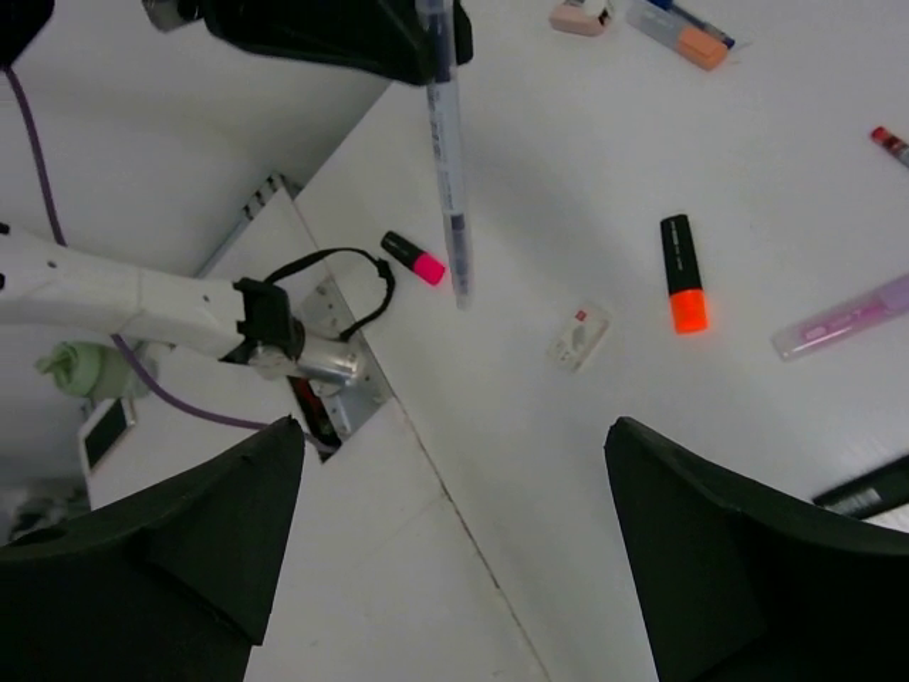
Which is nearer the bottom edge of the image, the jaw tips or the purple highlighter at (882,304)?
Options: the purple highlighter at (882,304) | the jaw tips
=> the jaw tips
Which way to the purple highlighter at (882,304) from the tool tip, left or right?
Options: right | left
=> right
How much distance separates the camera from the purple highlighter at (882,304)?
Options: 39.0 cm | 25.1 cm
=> 39.0 cm
